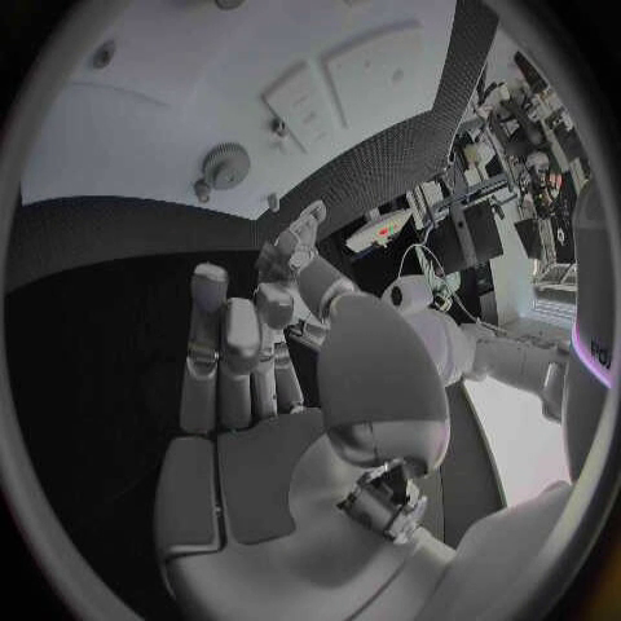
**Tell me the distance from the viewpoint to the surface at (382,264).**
About 260.6 centimetres

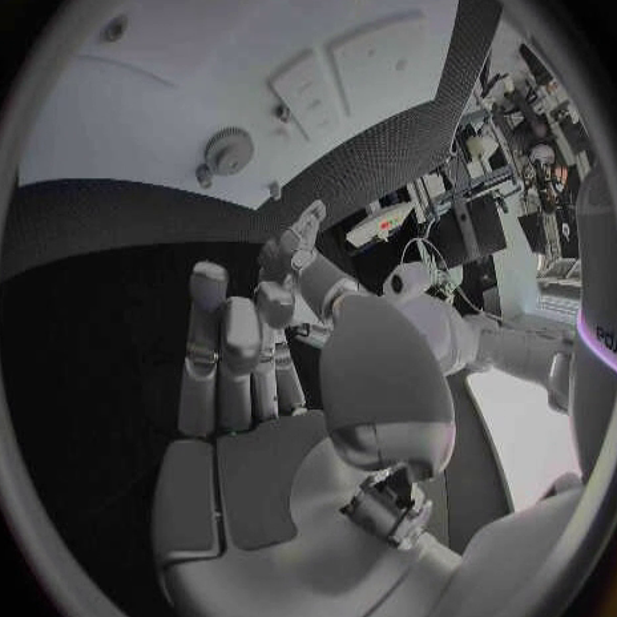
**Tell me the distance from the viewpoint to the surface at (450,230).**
About 89.3 centimetres

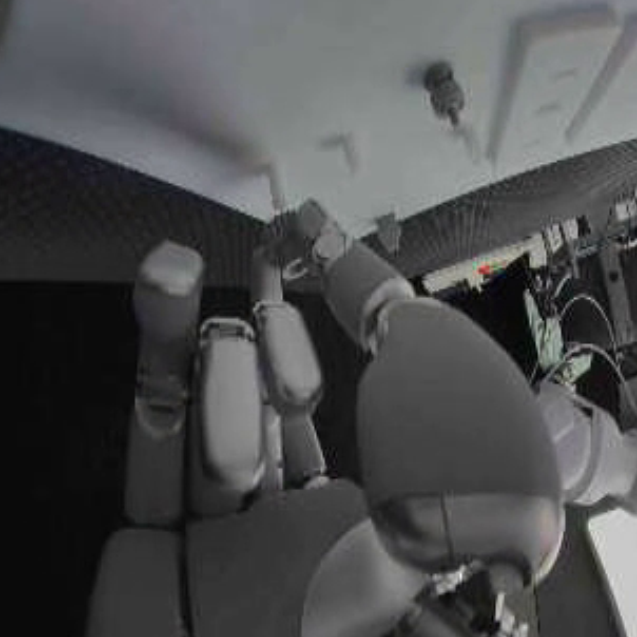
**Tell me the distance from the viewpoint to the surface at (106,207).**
About 11.3 centimetres

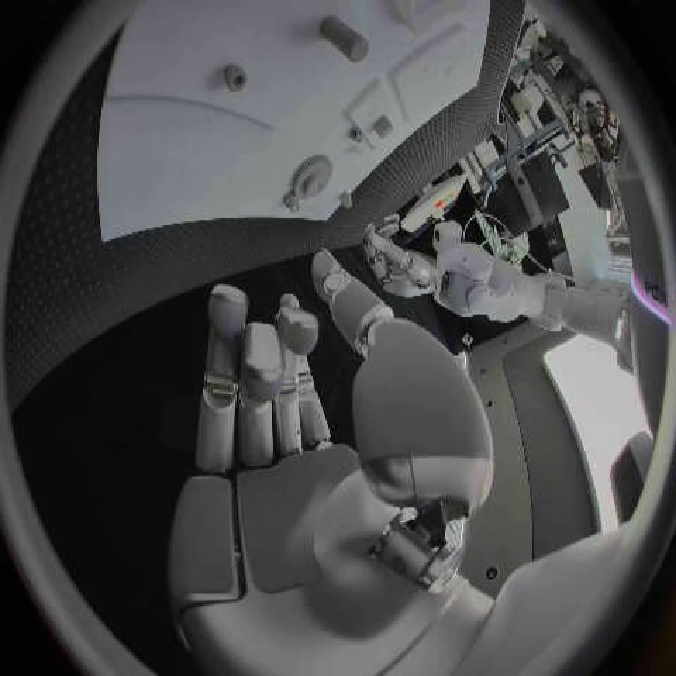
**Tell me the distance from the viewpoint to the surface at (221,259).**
About 24.6 centimetres

